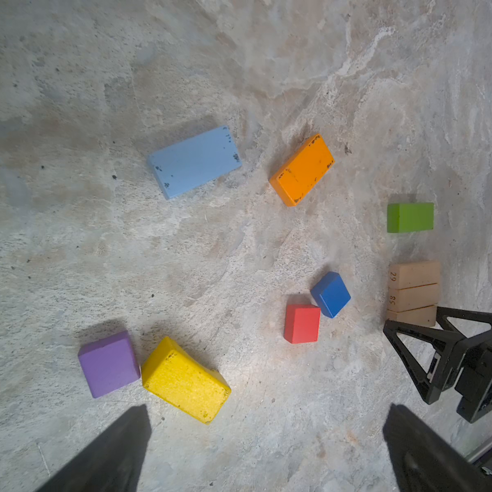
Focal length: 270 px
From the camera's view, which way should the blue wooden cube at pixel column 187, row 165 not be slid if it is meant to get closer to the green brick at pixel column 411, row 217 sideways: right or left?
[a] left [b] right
[a]
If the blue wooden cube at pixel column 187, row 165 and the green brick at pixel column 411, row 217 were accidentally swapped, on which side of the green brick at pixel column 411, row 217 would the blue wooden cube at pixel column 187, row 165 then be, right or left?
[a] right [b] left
[a]
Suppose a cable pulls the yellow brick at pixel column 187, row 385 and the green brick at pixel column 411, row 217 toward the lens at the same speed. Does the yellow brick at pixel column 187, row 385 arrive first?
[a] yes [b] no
[a]
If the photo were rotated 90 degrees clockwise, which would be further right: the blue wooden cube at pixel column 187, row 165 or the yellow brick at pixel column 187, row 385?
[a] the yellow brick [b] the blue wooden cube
[b]
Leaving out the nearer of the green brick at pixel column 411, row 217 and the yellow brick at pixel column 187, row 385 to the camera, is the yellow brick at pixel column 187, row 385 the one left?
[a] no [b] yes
[a]
